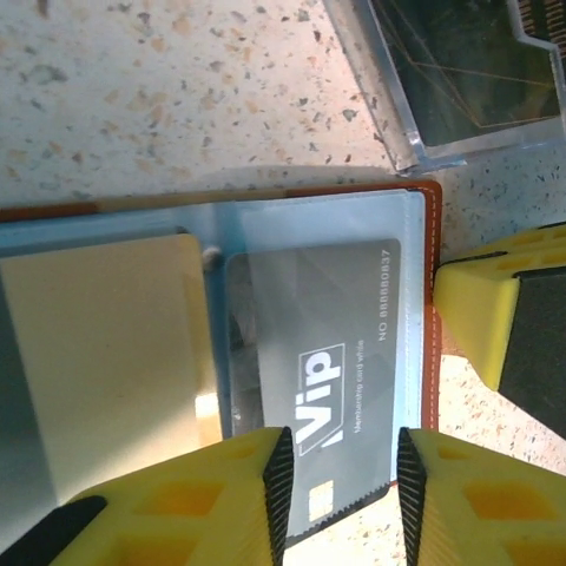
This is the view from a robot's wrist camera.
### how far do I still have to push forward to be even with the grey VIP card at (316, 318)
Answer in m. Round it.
0.04

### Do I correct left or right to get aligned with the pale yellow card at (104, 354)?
left

